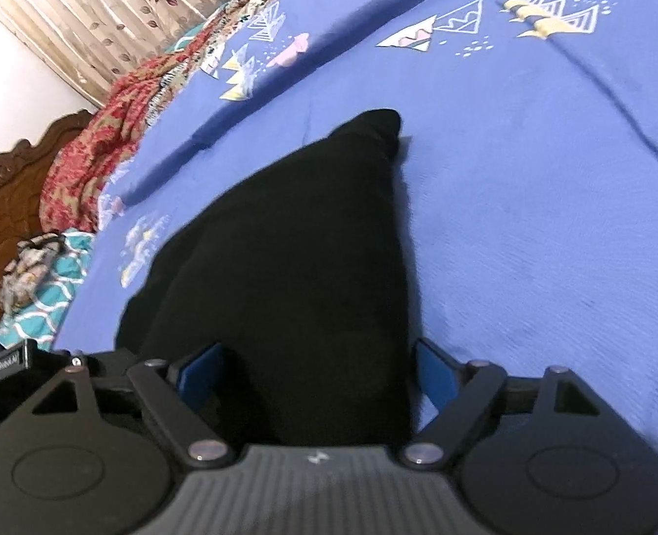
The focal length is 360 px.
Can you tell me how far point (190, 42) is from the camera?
1005mm

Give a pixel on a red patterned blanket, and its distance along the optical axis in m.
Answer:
(128, 111), 0.881 m

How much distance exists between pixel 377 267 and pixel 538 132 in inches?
5.06

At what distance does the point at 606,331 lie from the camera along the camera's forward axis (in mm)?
105

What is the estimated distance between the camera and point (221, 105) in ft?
1.854

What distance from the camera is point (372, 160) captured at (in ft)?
0.635

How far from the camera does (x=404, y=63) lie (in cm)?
32.7

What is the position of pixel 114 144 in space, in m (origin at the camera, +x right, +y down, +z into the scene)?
(-0.630, -0.363, 0.914)

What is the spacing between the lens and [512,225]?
0.521ft

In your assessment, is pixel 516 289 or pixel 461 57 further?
pixel 461 57

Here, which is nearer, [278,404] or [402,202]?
[278,404]

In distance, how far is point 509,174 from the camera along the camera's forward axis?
17.5 cm

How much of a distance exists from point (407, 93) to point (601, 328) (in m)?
0.254

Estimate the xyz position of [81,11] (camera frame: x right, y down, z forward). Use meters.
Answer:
(-1.032, -1.078, 0.996)

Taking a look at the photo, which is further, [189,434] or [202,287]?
[202,287]

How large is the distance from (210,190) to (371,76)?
0.255 m

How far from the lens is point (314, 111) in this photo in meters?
0.400

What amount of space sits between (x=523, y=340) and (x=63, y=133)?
1696mm
